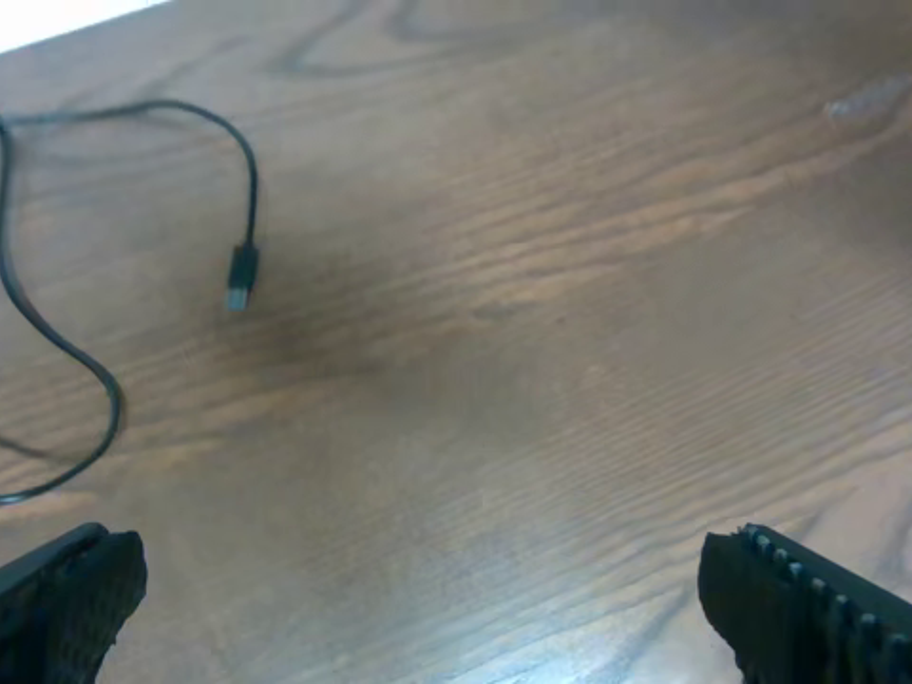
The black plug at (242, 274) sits 323 millimeters from the gripper's fingertips.
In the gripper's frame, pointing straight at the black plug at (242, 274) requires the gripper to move down.
